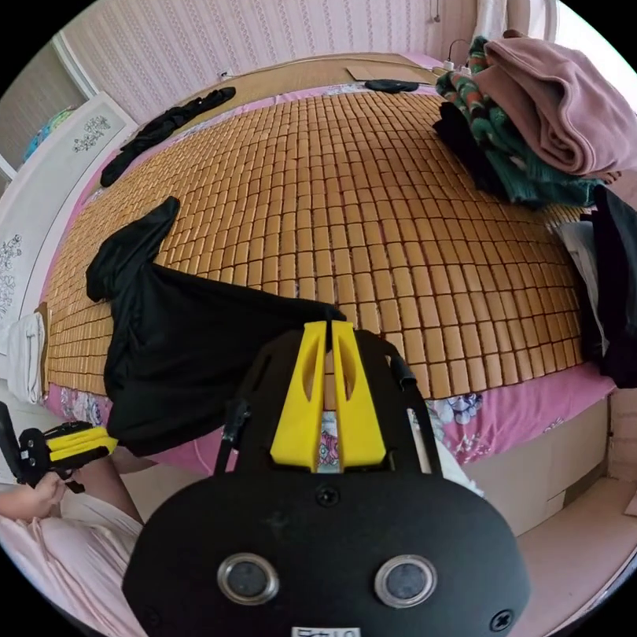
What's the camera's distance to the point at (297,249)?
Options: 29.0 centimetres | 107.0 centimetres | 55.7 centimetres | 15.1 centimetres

29.0 centimetres

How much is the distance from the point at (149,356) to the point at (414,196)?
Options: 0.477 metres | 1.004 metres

0.477 metres

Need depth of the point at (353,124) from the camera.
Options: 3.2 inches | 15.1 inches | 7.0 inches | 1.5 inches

15.1 inches

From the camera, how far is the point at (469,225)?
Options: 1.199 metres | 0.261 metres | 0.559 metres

0.261 metres

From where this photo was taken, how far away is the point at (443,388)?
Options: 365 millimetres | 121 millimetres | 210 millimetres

210 millimetres

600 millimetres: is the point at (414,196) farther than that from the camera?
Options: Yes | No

No

